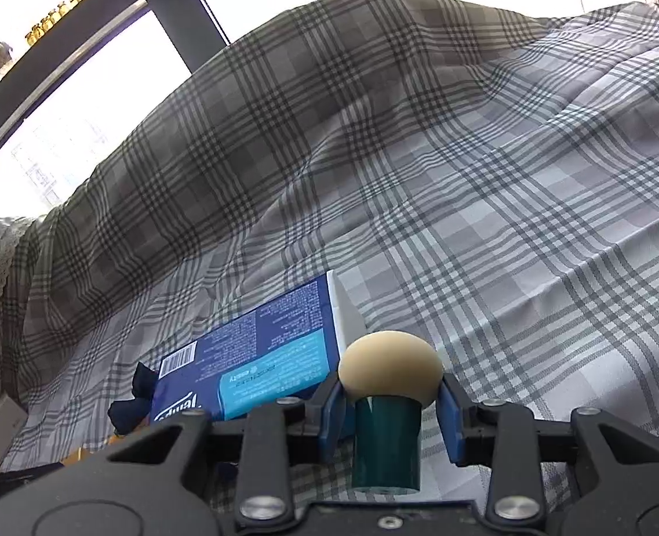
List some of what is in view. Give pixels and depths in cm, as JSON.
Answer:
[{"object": "mushroom-shaped toy", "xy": [389, 396], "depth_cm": 12.0}]

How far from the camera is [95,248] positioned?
590mm

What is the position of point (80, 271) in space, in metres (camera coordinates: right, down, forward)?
(-0.401, 0.003, 0.612)

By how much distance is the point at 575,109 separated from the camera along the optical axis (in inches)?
13.86

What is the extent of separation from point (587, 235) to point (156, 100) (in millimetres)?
699

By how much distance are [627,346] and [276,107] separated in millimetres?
473

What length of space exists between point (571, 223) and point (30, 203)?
0.869 metres

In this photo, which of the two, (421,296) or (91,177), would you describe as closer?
(421,296)

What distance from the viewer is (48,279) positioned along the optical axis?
591 mm

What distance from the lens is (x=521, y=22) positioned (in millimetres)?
537

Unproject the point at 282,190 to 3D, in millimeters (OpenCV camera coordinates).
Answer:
(-61, -99, 550)

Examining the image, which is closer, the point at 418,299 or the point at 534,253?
the point at 534,253

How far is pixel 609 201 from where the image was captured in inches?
10.82

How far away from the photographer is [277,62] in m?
0.514

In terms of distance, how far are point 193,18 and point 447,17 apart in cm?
37.0

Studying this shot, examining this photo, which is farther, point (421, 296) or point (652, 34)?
point (652, 34)

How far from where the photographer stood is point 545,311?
0.243m

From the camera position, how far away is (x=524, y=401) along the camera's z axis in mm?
211
